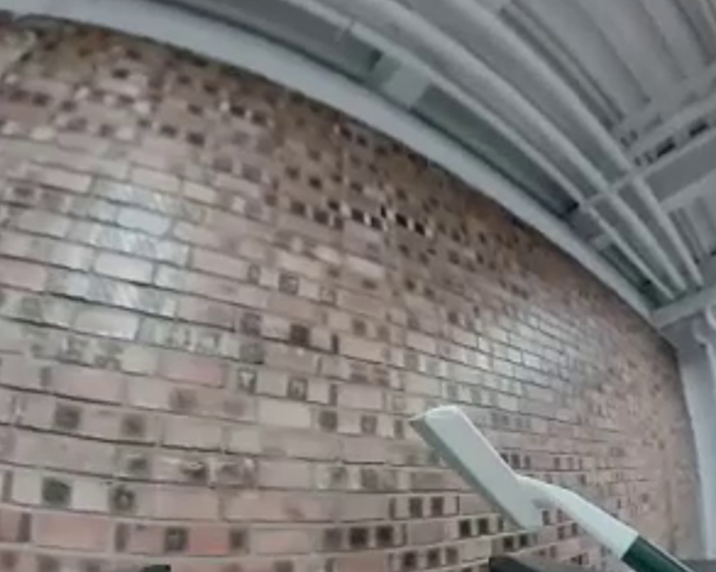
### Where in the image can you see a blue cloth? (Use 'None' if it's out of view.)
None

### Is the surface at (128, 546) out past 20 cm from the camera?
yes

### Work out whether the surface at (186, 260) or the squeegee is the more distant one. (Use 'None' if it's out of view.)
surface at (186, 260)

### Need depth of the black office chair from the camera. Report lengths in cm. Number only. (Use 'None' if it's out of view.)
None

